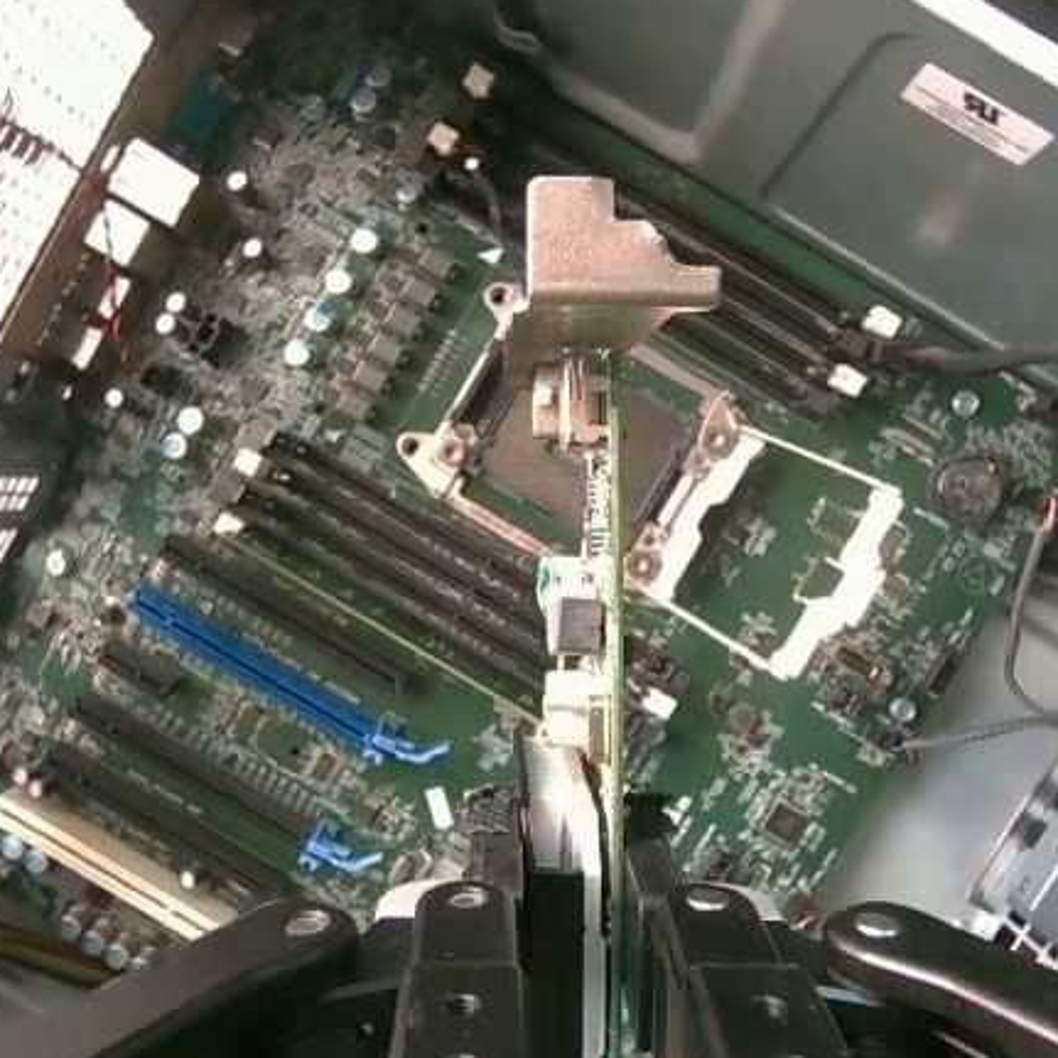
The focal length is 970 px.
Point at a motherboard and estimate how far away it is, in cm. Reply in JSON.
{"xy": [258, 661], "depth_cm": 31.1}
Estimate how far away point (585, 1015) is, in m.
0.124
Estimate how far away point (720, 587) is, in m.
0.315
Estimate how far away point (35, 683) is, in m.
0.323
